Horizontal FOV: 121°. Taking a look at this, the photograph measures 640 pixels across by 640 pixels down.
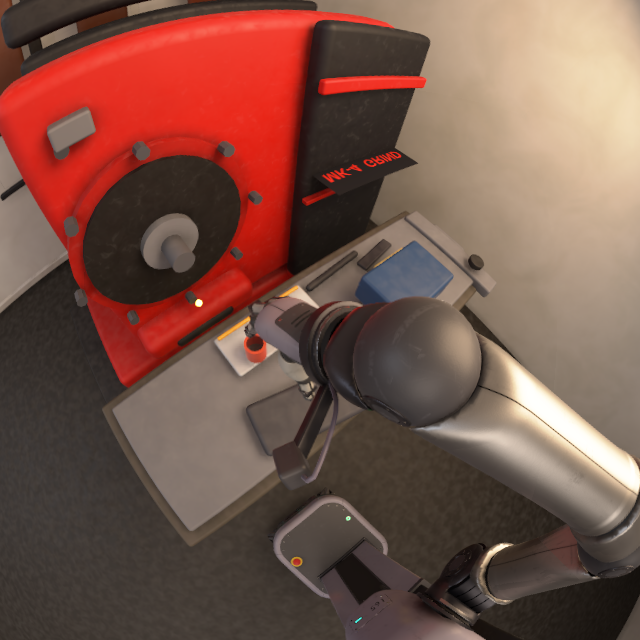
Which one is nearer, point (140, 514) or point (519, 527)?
point (140, 514)

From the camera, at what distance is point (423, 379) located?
123 mm

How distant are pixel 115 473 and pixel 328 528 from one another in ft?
3.731

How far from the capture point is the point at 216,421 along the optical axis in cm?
64.7

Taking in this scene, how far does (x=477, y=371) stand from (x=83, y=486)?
1917mm

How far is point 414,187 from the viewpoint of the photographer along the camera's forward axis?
5.957 feet

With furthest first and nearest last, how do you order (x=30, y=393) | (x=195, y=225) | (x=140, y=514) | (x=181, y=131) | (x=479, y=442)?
1. (x=30, y=393)
2. (x=140, y=514)
3. (x=195, y=225)
4. (x=181, y=131)
5. (x=479, y=442)

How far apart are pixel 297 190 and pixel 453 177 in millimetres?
1071

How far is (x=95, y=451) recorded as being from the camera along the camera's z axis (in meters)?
1.234

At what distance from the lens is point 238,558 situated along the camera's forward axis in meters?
1.123

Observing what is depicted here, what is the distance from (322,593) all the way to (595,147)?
2.317 m

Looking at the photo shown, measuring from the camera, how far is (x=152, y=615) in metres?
0.849

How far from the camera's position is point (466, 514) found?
1345mm

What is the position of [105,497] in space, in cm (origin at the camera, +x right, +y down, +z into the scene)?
(-114.6, 94.8, 112.9)

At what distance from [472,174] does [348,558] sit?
2.022 metres

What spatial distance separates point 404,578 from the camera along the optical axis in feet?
1.988

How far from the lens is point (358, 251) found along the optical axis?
3.115ft

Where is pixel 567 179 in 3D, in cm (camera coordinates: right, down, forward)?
(121.3, -68.9, 101.4)

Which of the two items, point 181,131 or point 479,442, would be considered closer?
point 479,442

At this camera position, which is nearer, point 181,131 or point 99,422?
point 181,131

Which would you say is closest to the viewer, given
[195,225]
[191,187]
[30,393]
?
[191,187]

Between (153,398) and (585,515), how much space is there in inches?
31.04

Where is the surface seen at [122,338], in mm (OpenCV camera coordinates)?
(-962, 90, 1253)
